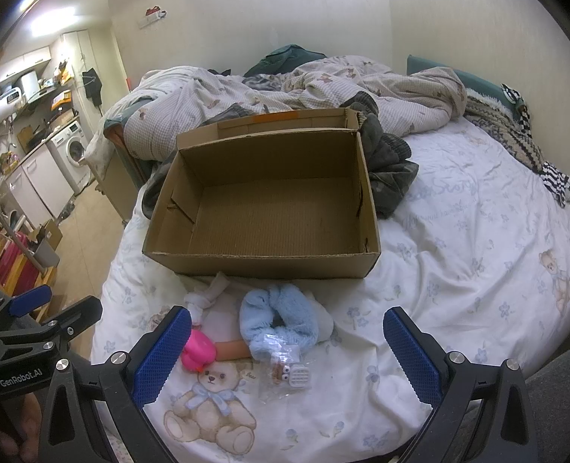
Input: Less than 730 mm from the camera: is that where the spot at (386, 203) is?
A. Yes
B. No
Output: A.
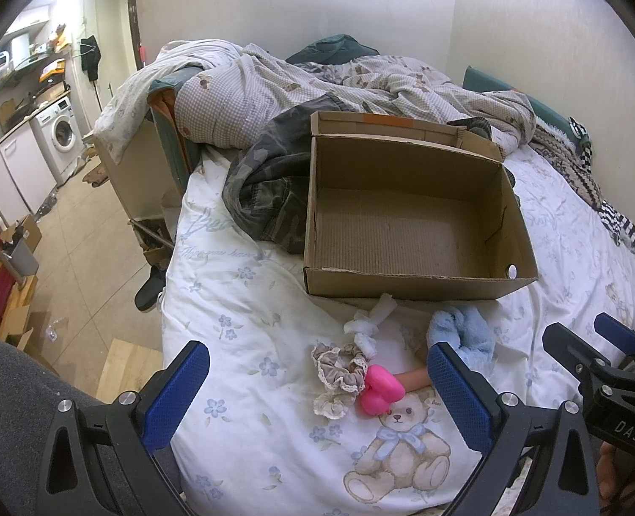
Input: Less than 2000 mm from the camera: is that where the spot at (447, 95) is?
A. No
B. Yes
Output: B.
